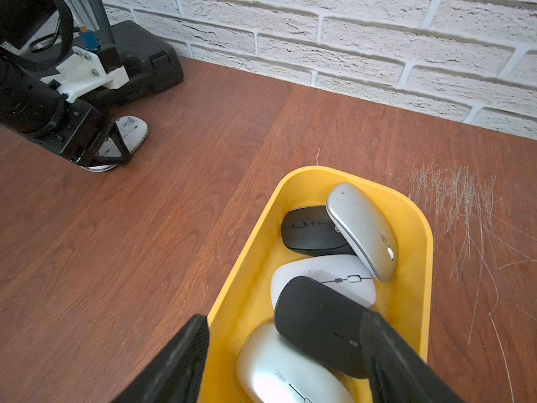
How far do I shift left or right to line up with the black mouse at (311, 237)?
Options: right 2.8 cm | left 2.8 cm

right 2.8 cm

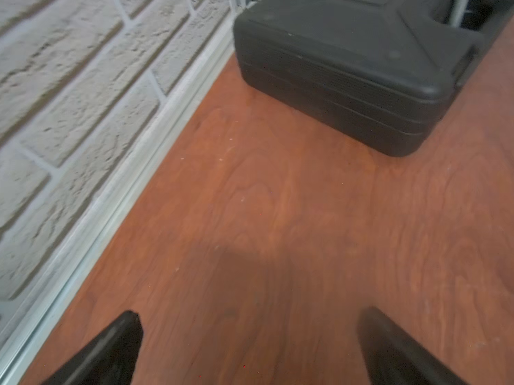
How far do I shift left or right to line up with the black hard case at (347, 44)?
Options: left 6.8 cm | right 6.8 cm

right 6.8 cm

